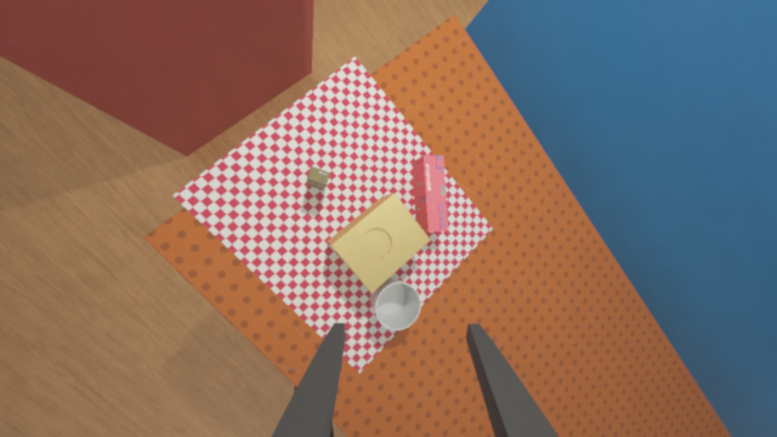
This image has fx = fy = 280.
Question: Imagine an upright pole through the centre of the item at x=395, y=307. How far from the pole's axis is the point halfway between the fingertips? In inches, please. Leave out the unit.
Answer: 3.1

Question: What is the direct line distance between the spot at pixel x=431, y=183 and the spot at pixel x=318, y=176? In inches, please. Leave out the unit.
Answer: 5.8

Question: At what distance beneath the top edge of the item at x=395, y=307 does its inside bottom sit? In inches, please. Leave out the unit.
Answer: 1.9

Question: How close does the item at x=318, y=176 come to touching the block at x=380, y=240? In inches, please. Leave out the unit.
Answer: 2.2

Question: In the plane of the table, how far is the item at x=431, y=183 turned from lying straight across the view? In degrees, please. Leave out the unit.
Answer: 86

